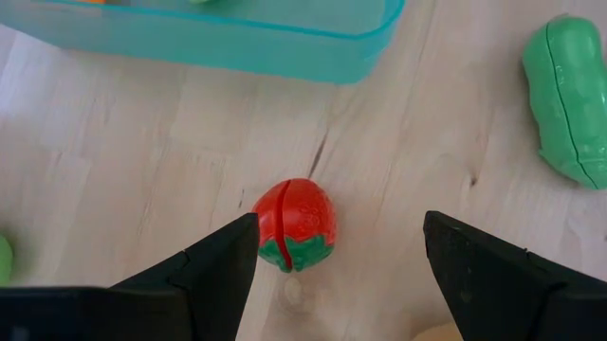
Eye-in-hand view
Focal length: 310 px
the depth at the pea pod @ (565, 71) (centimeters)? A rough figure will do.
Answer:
14 cm
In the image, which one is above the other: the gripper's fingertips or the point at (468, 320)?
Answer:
the gripper's fingertips
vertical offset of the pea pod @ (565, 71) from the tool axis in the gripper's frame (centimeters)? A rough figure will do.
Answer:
5 cm up
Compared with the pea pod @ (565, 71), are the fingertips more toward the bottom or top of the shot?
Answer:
bottom
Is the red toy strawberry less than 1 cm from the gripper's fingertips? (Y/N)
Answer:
N
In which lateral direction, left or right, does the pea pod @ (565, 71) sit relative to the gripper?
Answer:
right
